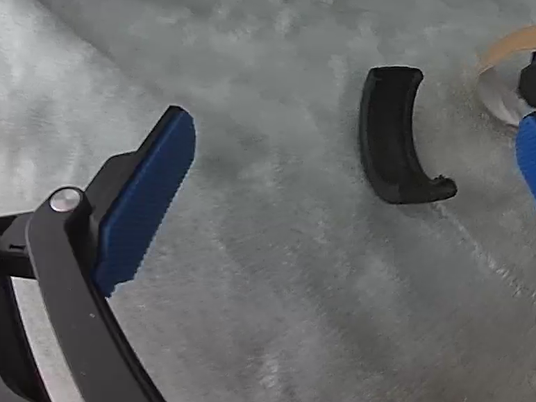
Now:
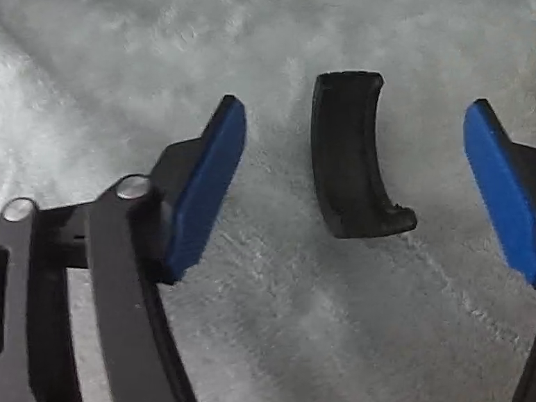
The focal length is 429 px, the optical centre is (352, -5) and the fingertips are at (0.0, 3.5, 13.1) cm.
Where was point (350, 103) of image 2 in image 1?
[393, 94]
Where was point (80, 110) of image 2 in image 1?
[151, 97]
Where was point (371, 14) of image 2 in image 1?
[400, 20]
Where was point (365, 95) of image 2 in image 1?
[406, 88]
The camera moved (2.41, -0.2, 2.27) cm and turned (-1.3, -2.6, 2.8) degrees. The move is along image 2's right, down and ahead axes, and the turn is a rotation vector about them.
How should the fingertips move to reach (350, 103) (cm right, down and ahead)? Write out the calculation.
Same point in image 1: (393, 94)
Lens distortion: small
Without the rotation = (393, 94) rotated by (1.3, 2.6, -2.8) degrees = (417, 82)
Shift in x = 417 − 350 = 67 px
Pixels from centre = 417 − 352 = 65 px
Depth = (focal length × move right − pixels from centre × move ahead) / shift = (429 × 2.41 − 65 × 2.27) / 67 = (1033.89 − 147.55) / 67 = 886.34 / 67 = 13.2 cm
Right of the camera = (x − centre x) × depth / focal length = (350 − 352) × 13.2 / 429 = -0.1 cm
Down from the camera = (y − centre y) × depth / focal length = (103 − (-5)) × 13.2 / 429 = 3.3 cm
From the fingertips = (right, down, depth) − fingertips = (-0.1, 3.3, 13.2) − (0.0, 3.5, 13.1) = (-0.1, -0.2, 0.1) cm
Between the fingers? yes
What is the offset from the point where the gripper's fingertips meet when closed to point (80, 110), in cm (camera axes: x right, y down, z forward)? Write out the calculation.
Same point in image 1: (151, 97)
Lens distortion: too large to triangulate
Depth by eye ≈ 11.1 cm
Right of the camera ≈ -8.5 cm
Down from the camera ≈ 3.6 cm
From the fingertips = (right, down, depth) − fingertips = (-8.5, 3.6, 11.1) − (0.0, 3.5, 13.1) = (-8.5, 0.1, -2.0) cm
Between the fingers? no
